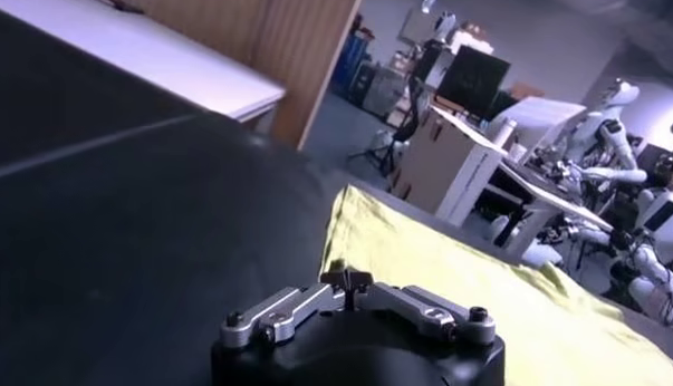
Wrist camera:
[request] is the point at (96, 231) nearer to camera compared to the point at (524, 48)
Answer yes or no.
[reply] Yes
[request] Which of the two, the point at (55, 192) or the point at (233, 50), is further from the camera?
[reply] The point at (233, 50)
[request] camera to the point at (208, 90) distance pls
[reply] 78.2 cm
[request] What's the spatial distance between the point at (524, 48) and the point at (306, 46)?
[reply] 676.1 cm
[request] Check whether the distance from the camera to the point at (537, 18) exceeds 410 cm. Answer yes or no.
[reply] Yes
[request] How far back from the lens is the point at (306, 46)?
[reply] 115.5 cm
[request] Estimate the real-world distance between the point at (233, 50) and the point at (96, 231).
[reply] 127.0 cm
